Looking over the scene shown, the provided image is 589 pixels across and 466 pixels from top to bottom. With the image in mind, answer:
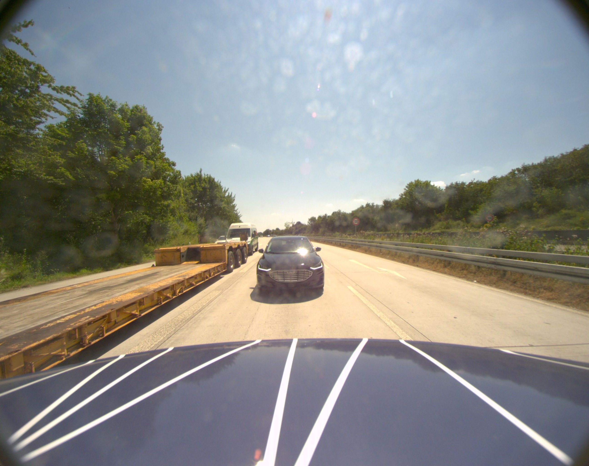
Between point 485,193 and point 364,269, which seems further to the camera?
point 485,193

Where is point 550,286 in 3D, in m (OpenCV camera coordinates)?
(6.16, 1.22, 5.01)

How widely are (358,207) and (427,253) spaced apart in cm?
5144

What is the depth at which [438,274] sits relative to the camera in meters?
7.49

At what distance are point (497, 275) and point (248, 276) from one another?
8.36 meters

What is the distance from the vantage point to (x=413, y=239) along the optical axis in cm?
1156

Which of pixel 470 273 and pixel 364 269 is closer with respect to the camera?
pixel 470 273

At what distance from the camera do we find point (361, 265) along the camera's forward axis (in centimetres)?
1010

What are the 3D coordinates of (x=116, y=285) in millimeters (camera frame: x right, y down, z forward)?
(-4649, 1296, 5362)

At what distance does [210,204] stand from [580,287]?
39.1 metres

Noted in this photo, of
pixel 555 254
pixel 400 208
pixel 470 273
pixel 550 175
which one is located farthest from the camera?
pixel 400 208

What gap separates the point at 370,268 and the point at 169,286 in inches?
305

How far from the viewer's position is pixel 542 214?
61.5 ft

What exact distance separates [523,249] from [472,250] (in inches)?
67.2

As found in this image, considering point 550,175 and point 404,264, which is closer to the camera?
point 404,264

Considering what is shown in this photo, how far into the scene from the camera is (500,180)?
79.5ft

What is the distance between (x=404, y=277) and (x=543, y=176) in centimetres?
2700

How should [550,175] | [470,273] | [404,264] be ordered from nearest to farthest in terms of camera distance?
[470,273] < [404,264] < [550,175]

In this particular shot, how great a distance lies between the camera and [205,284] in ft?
20.1

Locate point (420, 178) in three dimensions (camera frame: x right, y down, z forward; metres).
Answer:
(22.68, -10.29, 37.65)

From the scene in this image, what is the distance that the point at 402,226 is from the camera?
1525 inches

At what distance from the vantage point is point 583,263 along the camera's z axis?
5.08m

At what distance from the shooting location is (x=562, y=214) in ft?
54.9
